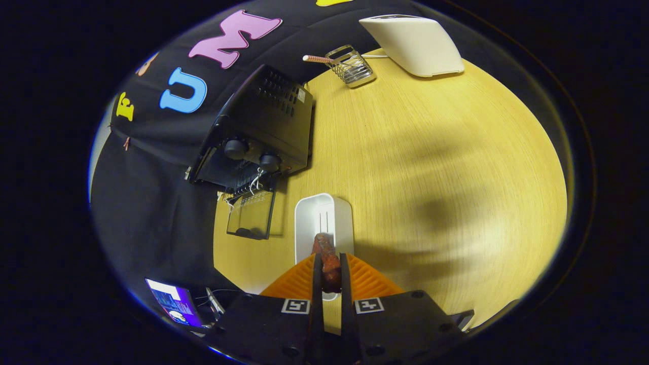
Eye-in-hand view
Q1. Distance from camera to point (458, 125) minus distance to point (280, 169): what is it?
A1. Approximately -148 mm.

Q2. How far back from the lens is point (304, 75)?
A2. Approximately 511 mm.

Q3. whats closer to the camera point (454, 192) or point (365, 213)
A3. Point (454, 192).

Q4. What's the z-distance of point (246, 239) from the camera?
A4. Approximately 407 mm.

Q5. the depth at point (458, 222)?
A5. Approximately 134 mm.

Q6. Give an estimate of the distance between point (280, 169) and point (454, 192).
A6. Approximately 284 mm.

